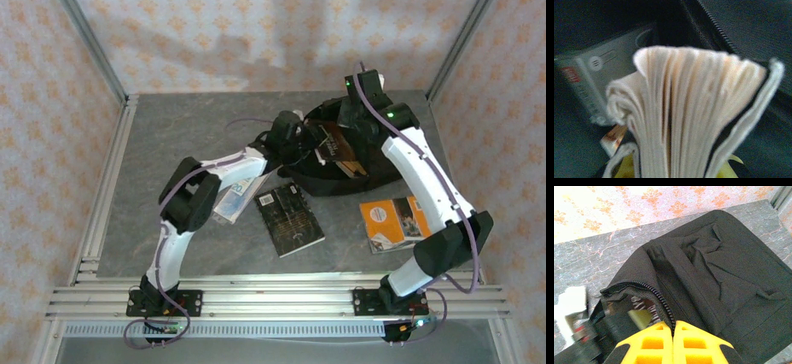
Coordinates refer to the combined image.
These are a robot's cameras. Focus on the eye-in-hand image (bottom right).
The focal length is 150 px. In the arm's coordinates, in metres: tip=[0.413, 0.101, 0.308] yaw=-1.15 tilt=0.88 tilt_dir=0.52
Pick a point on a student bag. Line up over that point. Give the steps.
Student bag: at (722, 278)
Spot straight below the gripper: (688, 335)
Gap right in the image ≈ 0.092 m
Gap up in the image ≈ 0.135 m
Image right, in the arm's axes = (cos(yaw), sin(yaw)) = (cos(-1.15), sin(-1.15)) = (0.408, -0.913)
Image up, in the arm's axes = (-sin(yaw), cos(yaw)) = (0.913, 0.408)
Move = gap right * image right + gap up * image up = 0.092 * (0.408, -0.913) + 0.135 * (0.913, 0.408) = (0.161, -0.029) m
New position = tip + move = (0.413, 0.101) + (0.161, -0.029) = (0.574, 0.072) m
Length of the move = sqrt(0.161^2 + (-0.029)^2) = 0.164 m
Already lined up (within 0.02 m)? 0.164 >= 0.02, so no
